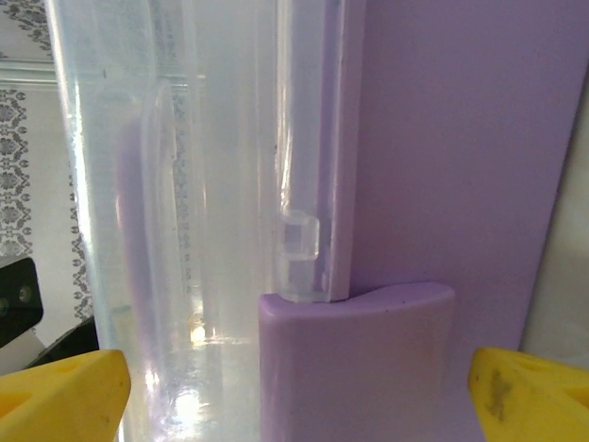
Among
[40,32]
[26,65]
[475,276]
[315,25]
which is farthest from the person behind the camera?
[26,65]

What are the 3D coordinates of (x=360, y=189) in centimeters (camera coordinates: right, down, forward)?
(1.4, -0.7, 8.2)

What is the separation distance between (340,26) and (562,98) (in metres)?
0.058

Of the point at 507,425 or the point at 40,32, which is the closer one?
the point at 507,425

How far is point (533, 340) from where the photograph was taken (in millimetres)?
111

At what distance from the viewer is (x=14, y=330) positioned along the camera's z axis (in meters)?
0.201

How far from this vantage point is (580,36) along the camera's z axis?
8.5 cm

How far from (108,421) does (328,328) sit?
0.056 meters

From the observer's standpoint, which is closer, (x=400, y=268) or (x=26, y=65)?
(x=400, y=268)

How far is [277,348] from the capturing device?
7.8cm

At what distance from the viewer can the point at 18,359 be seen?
202 millimetres

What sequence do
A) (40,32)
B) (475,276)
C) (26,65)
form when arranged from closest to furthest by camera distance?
(475,276) < (40,32) < (26,65)

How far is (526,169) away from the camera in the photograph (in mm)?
90

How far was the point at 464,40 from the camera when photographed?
0.262ft

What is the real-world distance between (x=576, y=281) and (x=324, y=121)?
8.1 centimetres

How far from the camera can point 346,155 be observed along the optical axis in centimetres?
7.8

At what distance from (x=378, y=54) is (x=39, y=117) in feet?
2.489

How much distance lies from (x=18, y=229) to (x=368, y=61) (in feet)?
2.496

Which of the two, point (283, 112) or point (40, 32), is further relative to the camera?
point (40, 32)

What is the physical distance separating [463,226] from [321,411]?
0.180ft

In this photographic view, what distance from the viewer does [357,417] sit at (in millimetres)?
85

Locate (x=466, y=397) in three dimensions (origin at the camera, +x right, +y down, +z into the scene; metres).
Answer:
(0.048, 0.049, 0.101)

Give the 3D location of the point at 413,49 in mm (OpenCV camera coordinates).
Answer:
(25, -36, 78)
